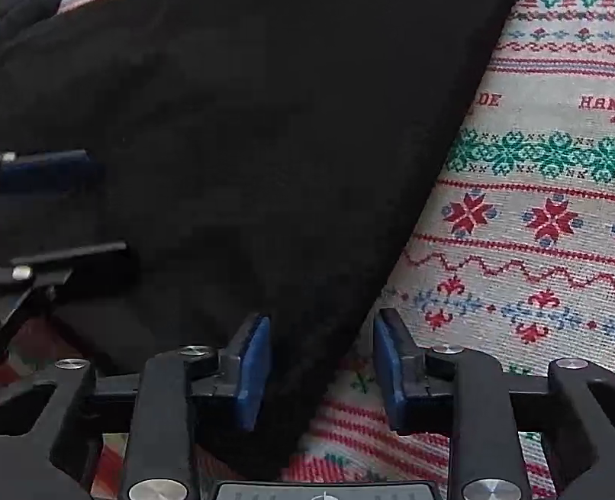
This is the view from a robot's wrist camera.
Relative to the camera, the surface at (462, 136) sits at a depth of 0.193 meters.
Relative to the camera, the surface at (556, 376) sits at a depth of 0.087 meters.
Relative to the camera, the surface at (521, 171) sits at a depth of 0.172 meters.
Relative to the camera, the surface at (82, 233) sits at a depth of 0.260 meters.
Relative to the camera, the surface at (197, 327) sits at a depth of 0.183 meters.
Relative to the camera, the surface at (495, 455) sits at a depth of 0.067 meters.
